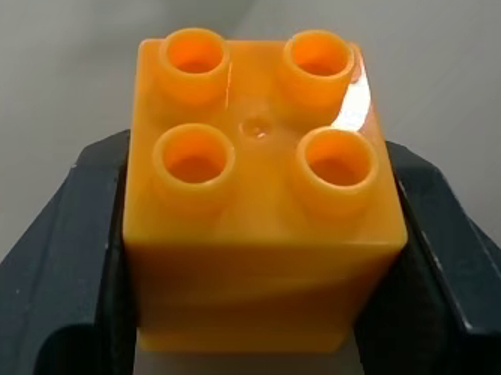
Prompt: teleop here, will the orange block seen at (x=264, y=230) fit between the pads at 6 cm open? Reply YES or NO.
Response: YES.

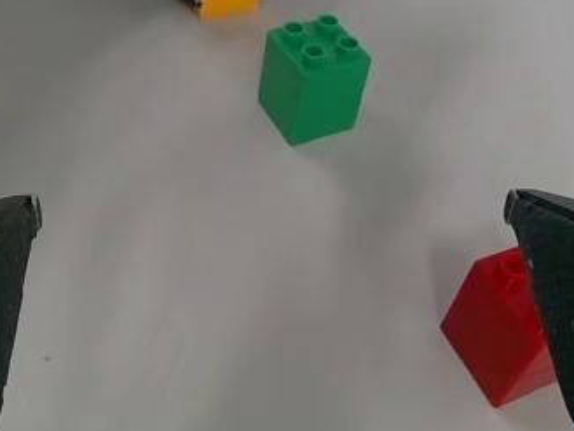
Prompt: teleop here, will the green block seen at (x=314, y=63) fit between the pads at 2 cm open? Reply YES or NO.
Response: NO.

